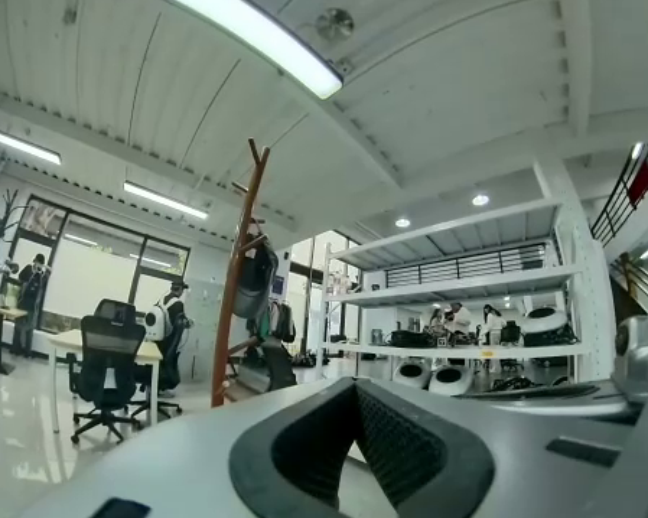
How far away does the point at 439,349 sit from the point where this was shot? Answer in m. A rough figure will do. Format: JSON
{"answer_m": 1.14}
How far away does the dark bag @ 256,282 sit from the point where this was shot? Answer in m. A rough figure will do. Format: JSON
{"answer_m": 0.63}
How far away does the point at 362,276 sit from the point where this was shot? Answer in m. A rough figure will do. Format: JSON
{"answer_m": 2.35}
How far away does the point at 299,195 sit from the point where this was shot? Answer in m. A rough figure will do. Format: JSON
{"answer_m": 2.88}
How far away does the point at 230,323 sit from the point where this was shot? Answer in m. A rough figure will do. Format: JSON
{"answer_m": 0.52}
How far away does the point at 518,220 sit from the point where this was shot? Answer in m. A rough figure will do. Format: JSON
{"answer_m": 1.07}
